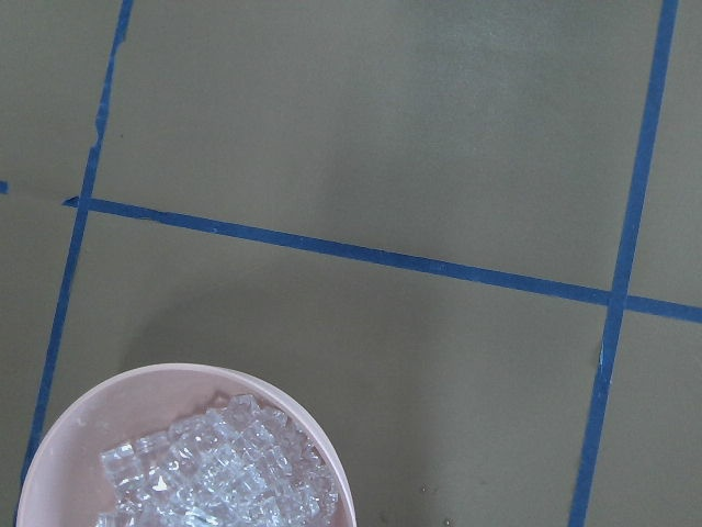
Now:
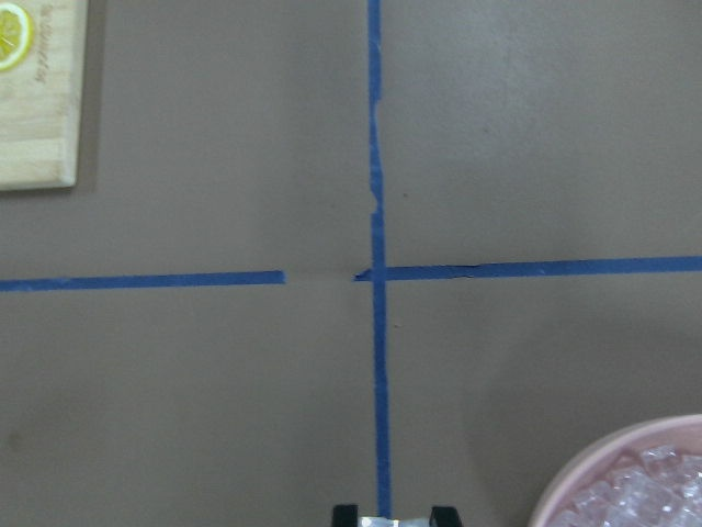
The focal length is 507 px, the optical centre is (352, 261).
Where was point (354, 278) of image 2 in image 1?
[64, 202]
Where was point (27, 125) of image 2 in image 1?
out of view
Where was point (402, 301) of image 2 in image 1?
[97, 230]
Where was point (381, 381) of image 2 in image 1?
[64, 296]
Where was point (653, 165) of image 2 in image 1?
[327, 155]
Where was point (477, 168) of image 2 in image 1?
[186, 125]
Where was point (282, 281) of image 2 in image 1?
[4, 191]
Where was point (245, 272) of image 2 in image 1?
out of view
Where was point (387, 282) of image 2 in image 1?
[89, 211]
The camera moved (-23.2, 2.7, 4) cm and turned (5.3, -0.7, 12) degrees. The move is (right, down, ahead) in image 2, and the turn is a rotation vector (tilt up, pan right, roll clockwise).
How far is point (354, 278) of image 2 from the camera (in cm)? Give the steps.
In image 1: (64, 202)
Lens distortion: small
With the camera's turn undone = (64, 202) rotated by (-5.3, 0.7, -12) degrees = (71, 309)
Parallax in x = 71 - 354 = -283 px
Pixels from centre = 71 - 352 = -281 px
Depth = (focal length * move right - pixels from centre * move ahead) / parallax = (507 * (-23.2) - (-281) * 4) / (-283) = (-11762.4 - (-1124)) / (-283) = -10638.4 / (-283) = 37.6 cm
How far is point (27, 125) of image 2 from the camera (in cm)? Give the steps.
In image 1: out of view, so can't triangulate
Depth: about 42.7 cm
